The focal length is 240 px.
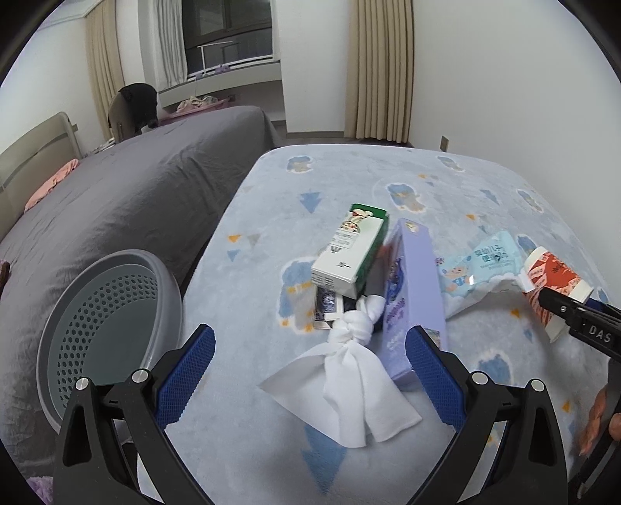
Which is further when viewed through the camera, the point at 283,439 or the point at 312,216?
the point at 312,216

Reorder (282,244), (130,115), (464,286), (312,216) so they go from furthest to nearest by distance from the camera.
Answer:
(130,115), (312,216), (282,244), (464,286)

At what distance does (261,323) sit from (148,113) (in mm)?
2186

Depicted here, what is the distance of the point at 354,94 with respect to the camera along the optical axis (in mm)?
1508

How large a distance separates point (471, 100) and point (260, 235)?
115.3 cm

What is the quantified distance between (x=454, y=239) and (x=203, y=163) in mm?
694

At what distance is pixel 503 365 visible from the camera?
0.482ft

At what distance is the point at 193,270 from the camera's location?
24.61 inches

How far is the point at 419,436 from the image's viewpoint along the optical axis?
12.3 cm

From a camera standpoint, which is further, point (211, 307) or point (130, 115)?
point (130, 115)

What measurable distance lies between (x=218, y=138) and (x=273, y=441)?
2.810 ft

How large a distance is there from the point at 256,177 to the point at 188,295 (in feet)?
0.857

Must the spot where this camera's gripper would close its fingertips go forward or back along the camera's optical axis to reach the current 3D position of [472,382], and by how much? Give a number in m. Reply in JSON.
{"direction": "back", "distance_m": 0.071}

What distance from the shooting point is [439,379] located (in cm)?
7.3

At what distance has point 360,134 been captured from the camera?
174.0cm

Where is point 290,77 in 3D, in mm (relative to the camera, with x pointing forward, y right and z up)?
(1545, -172, 1507)

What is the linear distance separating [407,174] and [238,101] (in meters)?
2.585

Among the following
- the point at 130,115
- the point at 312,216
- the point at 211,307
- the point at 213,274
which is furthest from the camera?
the point at 130,115

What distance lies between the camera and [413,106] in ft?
4.747

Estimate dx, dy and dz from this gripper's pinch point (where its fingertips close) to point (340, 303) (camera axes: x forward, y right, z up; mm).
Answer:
(63, 25, -1)

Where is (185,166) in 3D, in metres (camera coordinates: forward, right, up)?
(0.565, -0.353, 0.264)

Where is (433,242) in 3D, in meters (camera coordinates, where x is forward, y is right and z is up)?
(0.263, 0.149, 0.021)

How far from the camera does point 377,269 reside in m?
0.239

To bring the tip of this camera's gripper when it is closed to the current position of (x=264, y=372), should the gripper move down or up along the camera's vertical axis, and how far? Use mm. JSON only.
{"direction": "down", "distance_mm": 52}

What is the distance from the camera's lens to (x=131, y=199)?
407mm

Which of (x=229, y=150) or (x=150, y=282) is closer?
(x=150, y=282)

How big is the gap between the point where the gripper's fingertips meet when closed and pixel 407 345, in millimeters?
54
